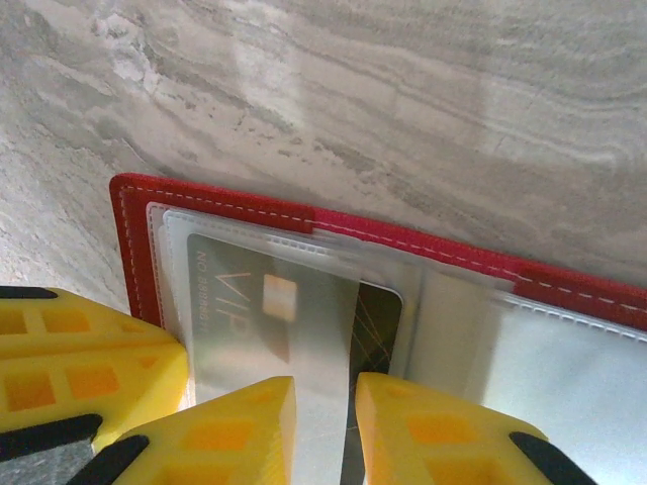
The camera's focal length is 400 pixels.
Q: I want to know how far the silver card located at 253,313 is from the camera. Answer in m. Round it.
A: Estimated at 0.10 m.
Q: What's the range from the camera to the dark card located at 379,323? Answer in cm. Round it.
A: Somewhere near 9 cm.
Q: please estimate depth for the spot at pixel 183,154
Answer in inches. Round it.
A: Its depth is about 4 in.
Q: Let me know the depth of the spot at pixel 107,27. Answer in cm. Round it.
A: The spot at pixel 107,27 sits about 10 cm away.
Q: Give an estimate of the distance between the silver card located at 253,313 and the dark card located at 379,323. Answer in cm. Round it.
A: 3 cm or so.
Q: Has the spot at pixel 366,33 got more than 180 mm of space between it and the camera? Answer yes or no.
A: no
